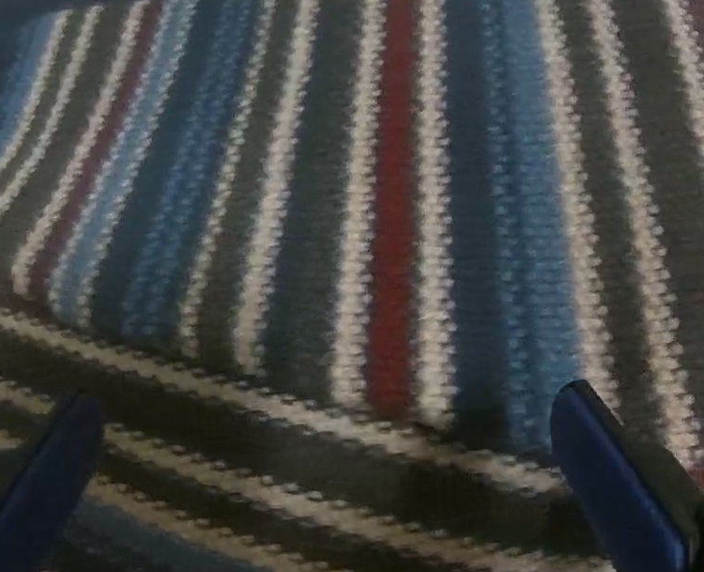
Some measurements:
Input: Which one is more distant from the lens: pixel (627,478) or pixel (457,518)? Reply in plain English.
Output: I think pixel (457,518).
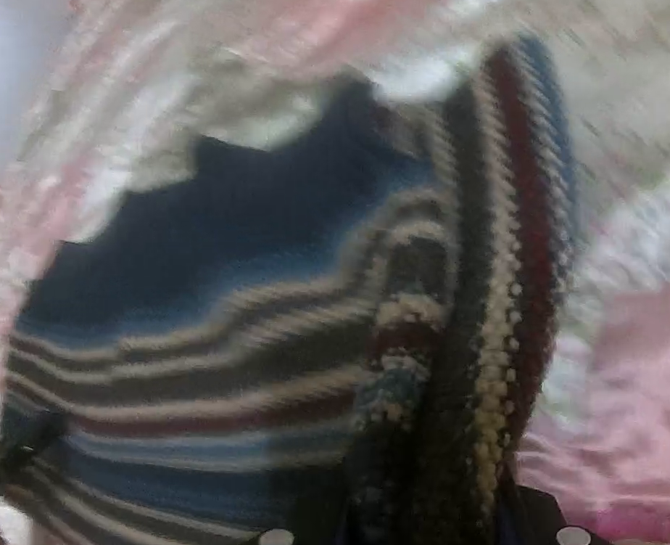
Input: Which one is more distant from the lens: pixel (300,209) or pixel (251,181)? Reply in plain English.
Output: I think pixel (251,181).
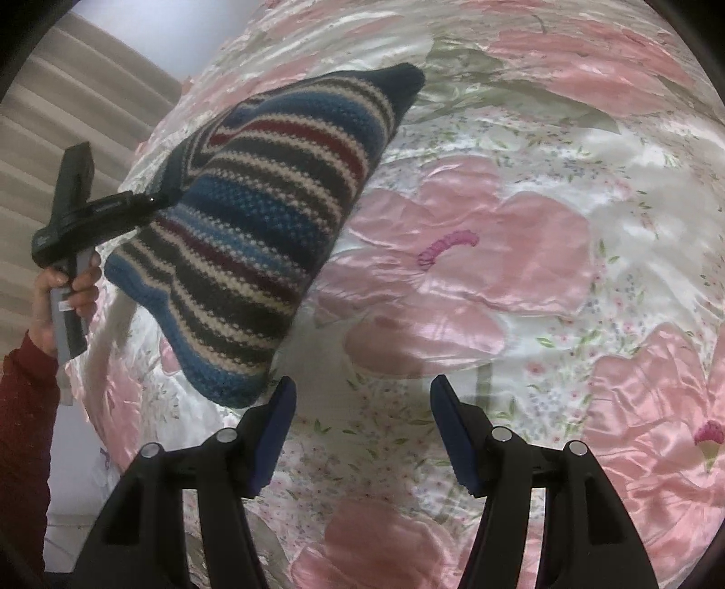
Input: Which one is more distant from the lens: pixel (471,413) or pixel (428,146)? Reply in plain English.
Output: I think pixel (428,146).
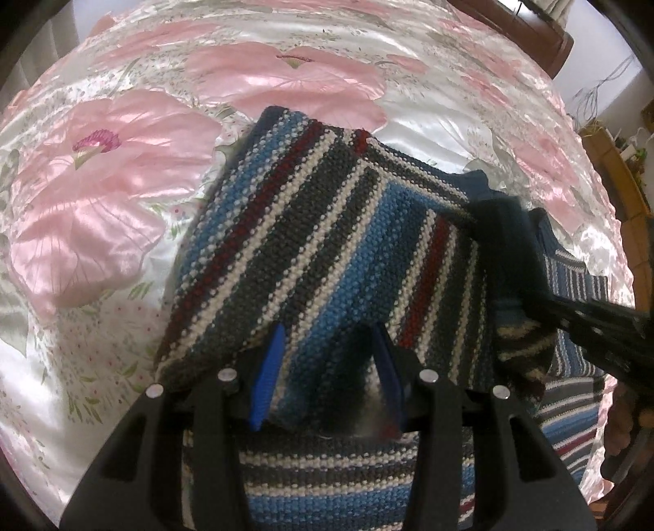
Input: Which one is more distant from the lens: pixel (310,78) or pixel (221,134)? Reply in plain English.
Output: I think pixel (310,78).
